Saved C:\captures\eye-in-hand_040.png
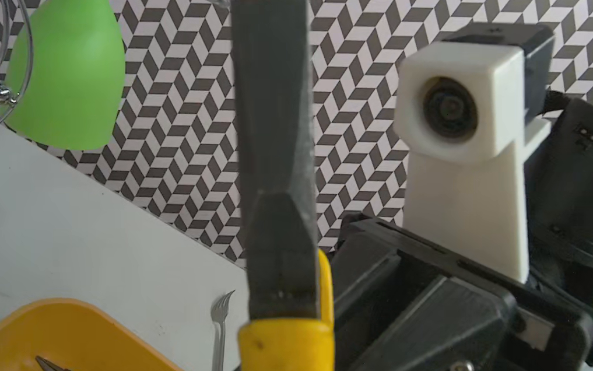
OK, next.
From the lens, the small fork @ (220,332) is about twenty inches away.
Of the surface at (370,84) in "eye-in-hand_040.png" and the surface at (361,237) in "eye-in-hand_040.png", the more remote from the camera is the surface at (370,84) in "eye-in-hand_040.png".
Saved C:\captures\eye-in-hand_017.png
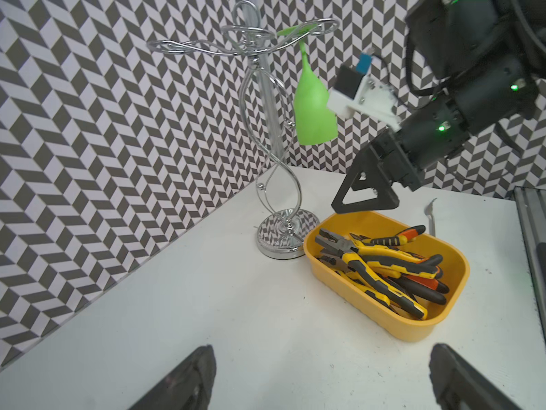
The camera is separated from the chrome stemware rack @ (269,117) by thirty-two inches.
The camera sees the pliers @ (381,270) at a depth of twelve inches.
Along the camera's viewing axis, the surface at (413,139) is eight inches out.
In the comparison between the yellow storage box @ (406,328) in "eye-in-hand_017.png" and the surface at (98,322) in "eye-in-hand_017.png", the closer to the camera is the yellow storage box @ (406,328) in "eye-in-hand_017.png".
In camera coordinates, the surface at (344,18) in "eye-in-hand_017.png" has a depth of twenty-two inches.
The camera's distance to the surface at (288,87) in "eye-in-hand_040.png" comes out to three inches.
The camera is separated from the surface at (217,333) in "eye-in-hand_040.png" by twenty inches.
